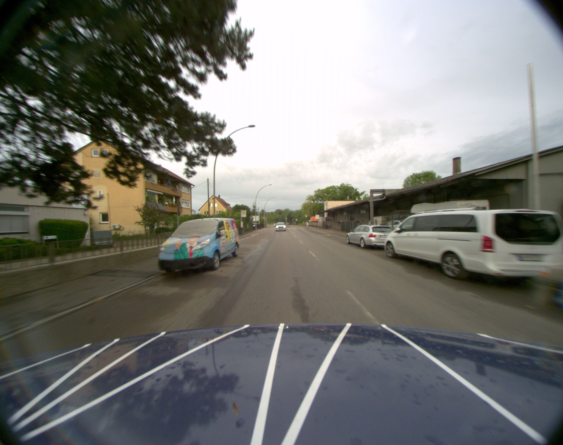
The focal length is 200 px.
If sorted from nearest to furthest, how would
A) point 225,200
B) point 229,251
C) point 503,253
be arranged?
1. point 503,253
2. point 229,251
3. point 225,200

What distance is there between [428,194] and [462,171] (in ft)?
12.3

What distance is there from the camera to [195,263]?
19.0 feet

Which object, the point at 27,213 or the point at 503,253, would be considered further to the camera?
the point at 27,213

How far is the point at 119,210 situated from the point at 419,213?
109 ft

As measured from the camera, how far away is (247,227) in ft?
105

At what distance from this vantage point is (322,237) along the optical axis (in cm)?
2082

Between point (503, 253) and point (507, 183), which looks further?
point (507, 183)

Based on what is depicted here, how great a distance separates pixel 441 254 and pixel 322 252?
565 centimetres

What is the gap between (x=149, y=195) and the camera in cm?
2691

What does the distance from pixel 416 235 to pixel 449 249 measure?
146 cm

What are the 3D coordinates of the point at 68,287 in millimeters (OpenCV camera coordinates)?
(-5807, 1696, 5370)

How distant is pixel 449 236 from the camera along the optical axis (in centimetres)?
542

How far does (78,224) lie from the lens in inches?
586

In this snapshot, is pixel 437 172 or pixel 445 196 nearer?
pixel 445 196

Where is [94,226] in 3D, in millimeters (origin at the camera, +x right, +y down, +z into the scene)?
(-23378, 216, 24533)

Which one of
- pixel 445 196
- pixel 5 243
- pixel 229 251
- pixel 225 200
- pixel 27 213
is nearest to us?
pixel 229 251

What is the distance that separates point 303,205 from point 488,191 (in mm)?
63698

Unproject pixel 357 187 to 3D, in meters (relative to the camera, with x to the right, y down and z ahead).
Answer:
(24.63, -12.23, 65.03)

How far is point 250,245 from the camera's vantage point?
1497 centimetres

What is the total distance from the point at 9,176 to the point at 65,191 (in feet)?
5.05

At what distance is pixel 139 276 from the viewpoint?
648cm

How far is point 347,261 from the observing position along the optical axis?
8300 mm
